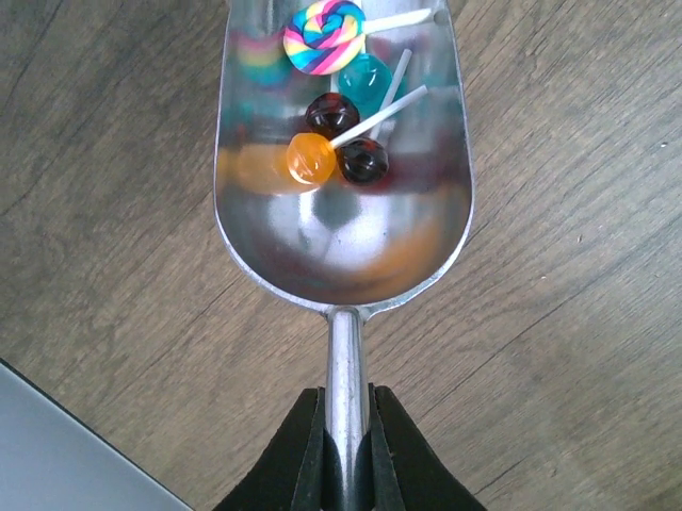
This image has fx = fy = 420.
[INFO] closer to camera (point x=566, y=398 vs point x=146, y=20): Point x=146, y=20
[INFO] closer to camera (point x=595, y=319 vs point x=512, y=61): Point x=512, y=61
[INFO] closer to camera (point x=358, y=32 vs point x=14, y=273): Point x=358, y=32
